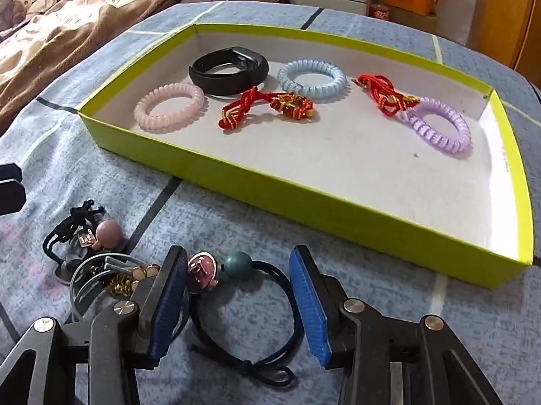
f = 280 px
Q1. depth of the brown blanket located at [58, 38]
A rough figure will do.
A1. 0.57 meters.

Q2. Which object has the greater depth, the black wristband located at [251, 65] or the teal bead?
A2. The black wristband.

